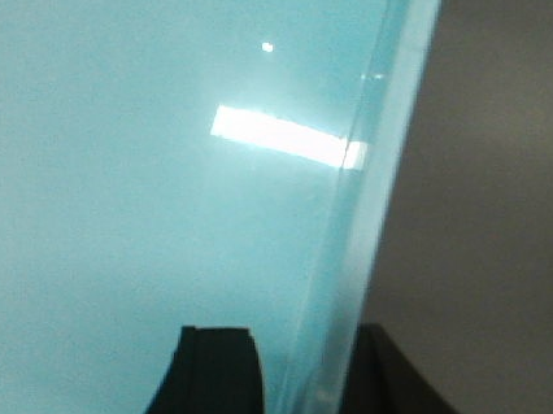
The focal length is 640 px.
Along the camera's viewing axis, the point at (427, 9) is 110 millimeters out.
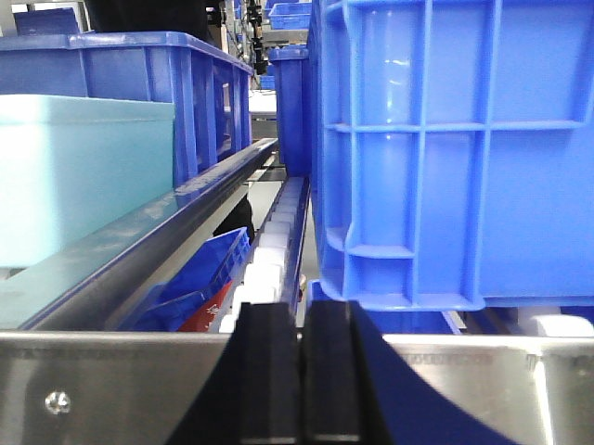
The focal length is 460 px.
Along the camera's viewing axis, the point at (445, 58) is 205 millimeters out.
